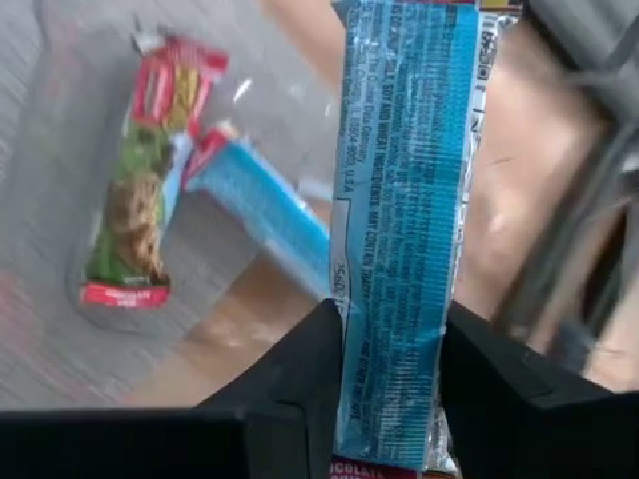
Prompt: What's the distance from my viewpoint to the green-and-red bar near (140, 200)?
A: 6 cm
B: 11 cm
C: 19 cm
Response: C

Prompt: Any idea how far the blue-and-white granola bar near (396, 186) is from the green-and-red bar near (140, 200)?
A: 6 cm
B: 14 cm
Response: B

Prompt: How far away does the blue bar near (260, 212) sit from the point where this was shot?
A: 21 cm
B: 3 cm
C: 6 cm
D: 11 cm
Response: A

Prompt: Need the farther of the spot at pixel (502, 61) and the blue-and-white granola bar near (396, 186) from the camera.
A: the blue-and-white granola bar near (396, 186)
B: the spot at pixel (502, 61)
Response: B

